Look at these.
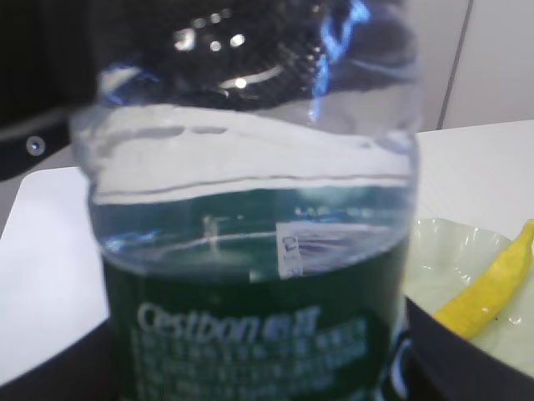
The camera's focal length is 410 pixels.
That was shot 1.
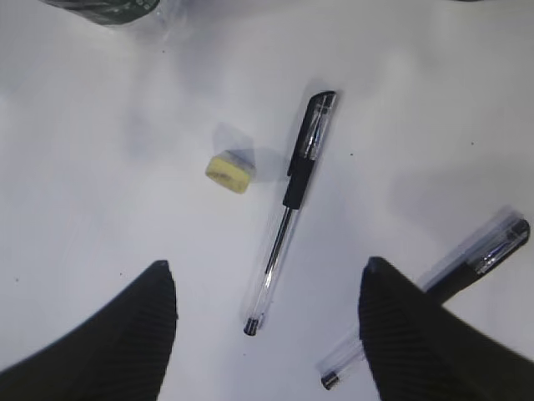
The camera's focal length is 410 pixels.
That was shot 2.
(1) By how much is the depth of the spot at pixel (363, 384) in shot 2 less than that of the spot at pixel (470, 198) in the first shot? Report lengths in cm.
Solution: 40.5
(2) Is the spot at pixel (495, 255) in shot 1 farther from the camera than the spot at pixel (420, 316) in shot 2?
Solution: yes
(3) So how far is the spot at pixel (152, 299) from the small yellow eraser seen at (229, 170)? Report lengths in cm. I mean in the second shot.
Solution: 11.5
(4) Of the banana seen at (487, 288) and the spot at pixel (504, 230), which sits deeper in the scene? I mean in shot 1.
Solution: spot at pixel (504, 230)
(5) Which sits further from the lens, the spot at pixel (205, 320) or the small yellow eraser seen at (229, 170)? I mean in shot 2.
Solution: spot at pixel (205, 320)
